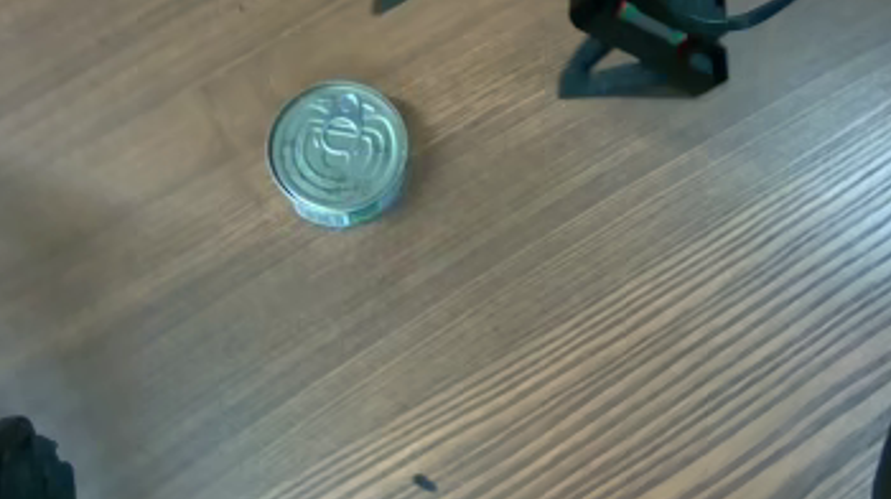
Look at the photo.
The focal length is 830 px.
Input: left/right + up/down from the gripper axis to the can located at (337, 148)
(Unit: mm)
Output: Left 68 millimeters; down 114 millimeters
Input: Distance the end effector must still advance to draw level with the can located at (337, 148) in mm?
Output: 332 millimeters
